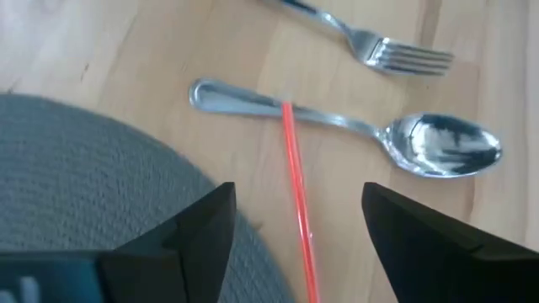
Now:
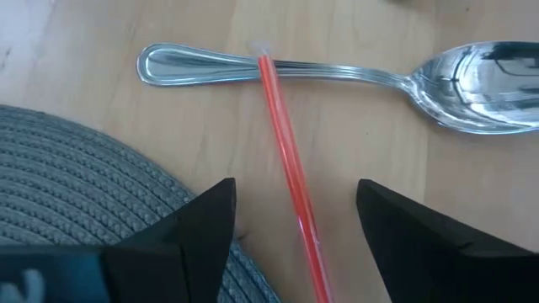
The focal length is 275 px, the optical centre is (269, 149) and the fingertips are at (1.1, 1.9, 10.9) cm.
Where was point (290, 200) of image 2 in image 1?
[294, 206]
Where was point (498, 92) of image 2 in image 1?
[436, 148]
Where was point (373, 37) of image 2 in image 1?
[362, 96]
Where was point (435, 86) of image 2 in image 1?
[399, 139]
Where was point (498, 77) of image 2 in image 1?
[436, 139]
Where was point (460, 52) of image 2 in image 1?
[416, 118]
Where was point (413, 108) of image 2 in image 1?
[382, 153]
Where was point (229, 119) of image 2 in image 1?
[253, 143]
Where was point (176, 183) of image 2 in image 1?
[211, 183]
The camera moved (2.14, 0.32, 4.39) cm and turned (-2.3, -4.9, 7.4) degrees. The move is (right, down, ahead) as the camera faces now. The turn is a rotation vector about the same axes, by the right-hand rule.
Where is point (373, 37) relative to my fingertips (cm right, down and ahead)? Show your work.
Match in image 1: (362, 96)
Lens distortion: small
Corrected for the turn = (362, 96) rotated by (2.3, 4.9, -7.4) degrees = (381, 69)
Parallax in y = 69 - 37 = 32 px
Pixels from centre = 69 - 149 = -80 px
Depth = (focal length · move down - pixels from centre · move ahead) / parallax = (275 · 0.32 - (-80) · 4.39) / 32 = (88 - (-351.2)) / 32 = 439.2 / 32 = 13.7 cm
Right of the camera = (x - centre x) · depth / focal length = (373 - 269) · 13.7 / 275 = 5.2 cm
Down from the camera = (y - centre y) · depth / focal length = (37 - 149) · 13.7 / 275 = -5.6 cm
From the fingertips = (right, down, depth) - fingertips = (5.2, -5.6, 13.7) - (1.1, 1.9, 10.9) = (4.1, -7.5, 2.8) cm
Is that point where the fingertips would close? no
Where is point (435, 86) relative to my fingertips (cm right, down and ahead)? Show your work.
Match in image 1: (399, 139)
Lens distortion: small
Corrected for the turn = (399, 139) rotated by (2.3, 4.9, -7.4) degrees = (426, 108)
Parallax in y = 108 - 86 = 22 px
Pixels from centre = 108 - 149 = -41 px
Depth = (focal length · move down - pixels from centre · move ahead) / parallax = (275 · 0.32 - (-41) · 4.39) / 22 = (88 - (-179.99)) / 22 = 267.99 / 22 = 12.2 cm
Right of the camera = (x - centre x) · depth / focal length = (435 - 269) · 12.2 / 275 = 7.4 cm
Down from the camera = (y - centre y) · depth / focal length = (86 - 149) · 12.2 / 275 = -2.8 cm
From the fingertips = (right, down, depth) - fingertips = (7.4, -2.8, 12.2) - (1.1, 1.9, 10.9) = (6.3, -4.7, 1.3) cm
Is that point where the fingertips would close? no
